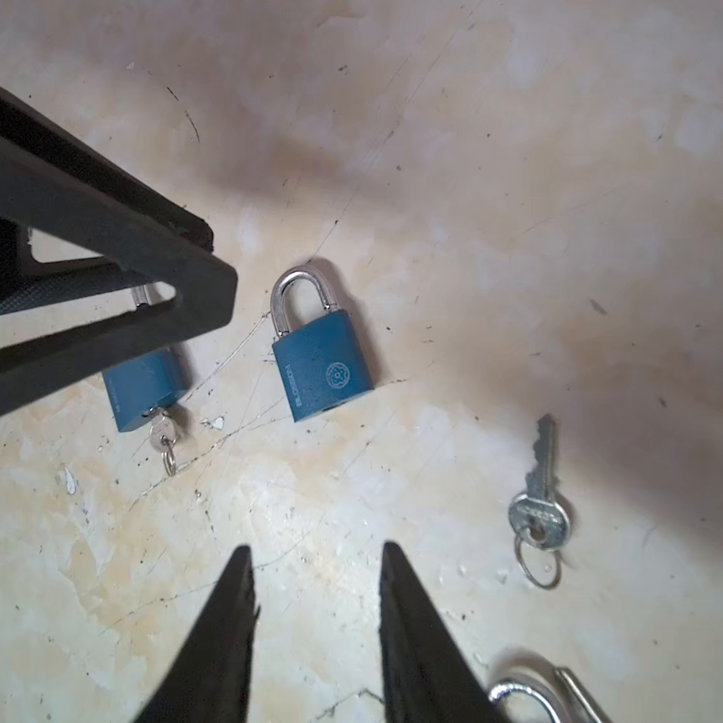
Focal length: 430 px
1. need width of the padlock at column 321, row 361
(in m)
Approximately 0.036 metres.
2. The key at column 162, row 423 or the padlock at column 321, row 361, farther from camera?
The key.
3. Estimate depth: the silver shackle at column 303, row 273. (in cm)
Approximately 20.3 centimetres.
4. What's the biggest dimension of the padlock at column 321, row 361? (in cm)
Approximately 6.6 centimetres.
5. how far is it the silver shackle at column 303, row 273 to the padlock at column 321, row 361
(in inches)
Approximately 1.7 inches.
